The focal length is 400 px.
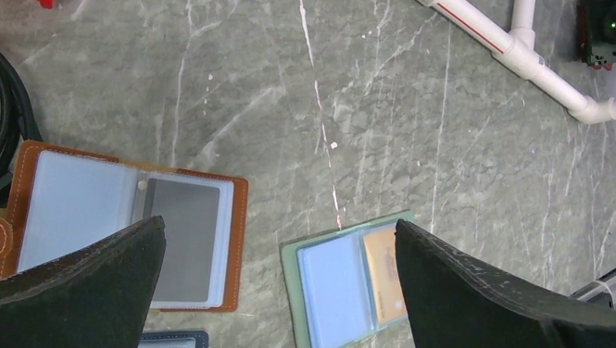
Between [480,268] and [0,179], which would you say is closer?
[480,268]

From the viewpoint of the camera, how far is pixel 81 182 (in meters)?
0.246

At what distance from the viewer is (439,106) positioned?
46.1 centimetres

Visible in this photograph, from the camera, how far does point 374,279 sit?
0.376 metres

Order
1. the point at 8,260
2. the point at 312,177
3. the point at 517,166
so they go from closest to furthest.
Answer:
1. the point at 8,260
2. the point at 312,177
3. the point at 517,166

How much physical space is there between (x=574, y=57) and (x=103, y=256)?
2.456 ft

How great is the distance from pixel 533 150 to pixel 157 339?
1.711ft

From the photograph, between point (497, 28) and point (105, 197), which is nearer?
point (105, 197)

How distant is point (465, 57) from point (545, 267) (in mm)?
302

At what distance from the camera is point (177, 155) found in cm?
30.0

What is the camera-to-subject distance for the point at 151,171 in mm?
281

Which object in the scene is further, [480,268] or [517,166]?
[517,166]

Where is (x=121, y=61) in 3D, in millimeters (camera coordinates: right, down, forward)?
(-135, -81, 285)

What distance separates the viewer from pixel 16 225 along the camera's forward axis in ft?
0.727

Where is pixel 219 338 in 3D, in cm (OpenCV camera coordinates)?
(-6.9, 12.7, 30.3)

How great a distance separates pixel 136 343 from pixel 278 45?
0.943 ft

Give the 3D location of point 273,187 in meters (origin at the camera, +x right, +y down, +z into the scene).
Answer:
(-0.029, 0.012, 0.340)

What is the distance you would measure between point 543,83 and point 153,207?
0.531 meters

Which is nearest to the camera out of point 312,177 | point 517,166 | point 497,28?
point 312,177

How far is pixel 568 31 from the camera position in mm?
630

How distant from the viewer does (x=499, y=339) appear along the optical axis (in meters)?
0.075

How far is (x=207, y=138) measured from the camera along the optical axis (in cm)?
31.3

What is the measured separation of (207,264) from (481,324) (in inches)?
9.49
